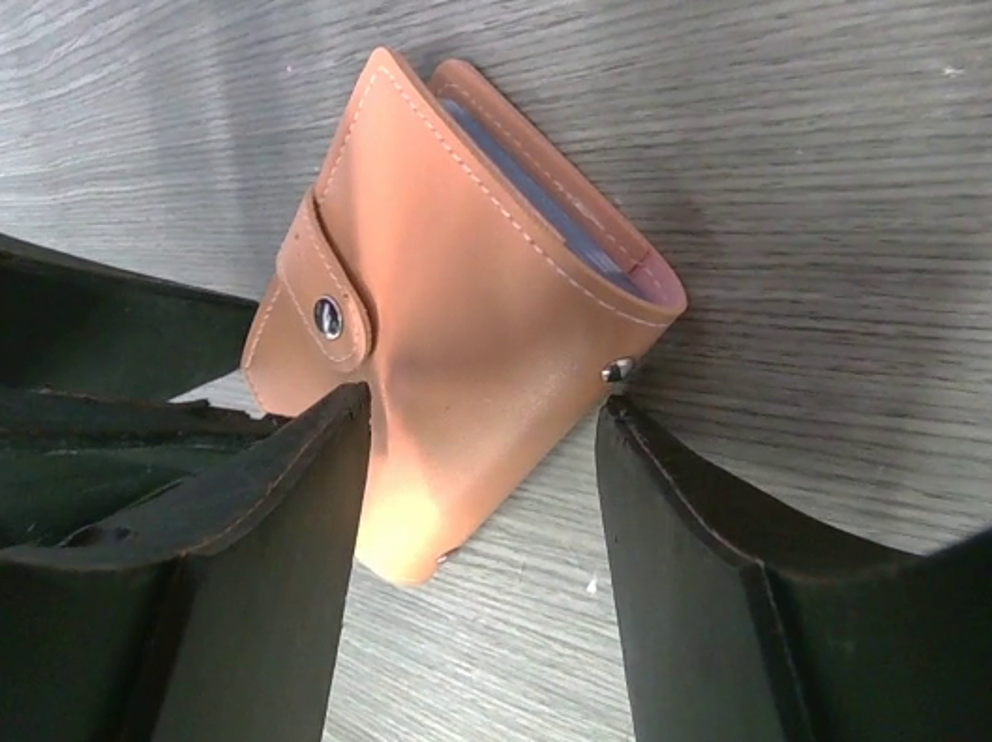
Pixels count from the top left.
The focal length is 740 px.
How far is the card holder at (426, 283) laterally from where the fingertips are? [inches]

0.4 inches to the left

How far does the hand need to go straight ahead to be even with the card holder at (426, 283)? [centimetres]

around 1.5 centimetres

